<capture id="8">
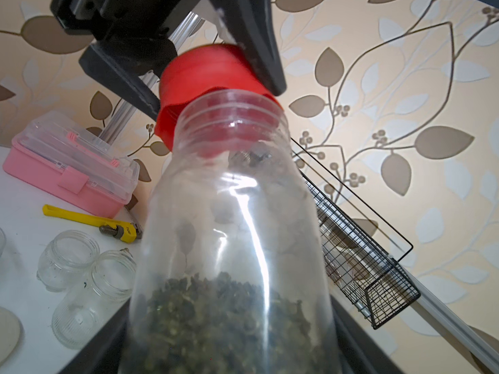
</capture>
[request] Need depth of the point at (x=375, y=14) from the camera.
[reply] 60.8 cm
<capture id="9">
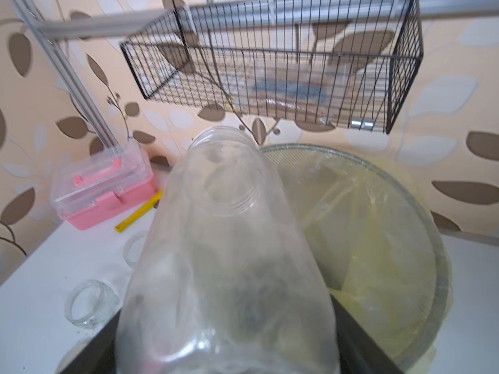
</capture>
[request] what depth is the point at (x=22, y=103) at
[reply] 57.9 cm
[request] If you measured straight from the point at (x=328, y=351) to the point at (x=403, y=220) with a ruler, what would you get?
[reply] 23.4 cm
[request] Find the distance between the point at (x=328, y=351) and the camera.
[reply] 7.1 cm
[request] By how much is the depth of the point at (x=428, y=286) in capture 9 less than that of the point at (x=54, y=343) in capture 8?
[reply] 10.0 cm
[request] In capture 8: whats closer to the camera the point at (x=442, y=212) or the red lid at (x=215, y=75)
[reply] the red lid at (x=215, y=75)
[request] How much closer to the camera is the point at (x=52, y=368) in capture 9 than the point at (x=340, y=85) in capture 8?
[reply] 16.7 cm
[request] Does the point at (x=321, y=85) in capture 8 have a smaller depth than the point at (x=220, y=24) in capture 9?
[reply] no
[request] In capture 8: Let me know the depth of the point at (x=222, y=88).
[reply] 11.5 cm
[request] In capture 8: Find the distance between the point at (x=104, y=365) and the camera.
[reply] 7.0 cm
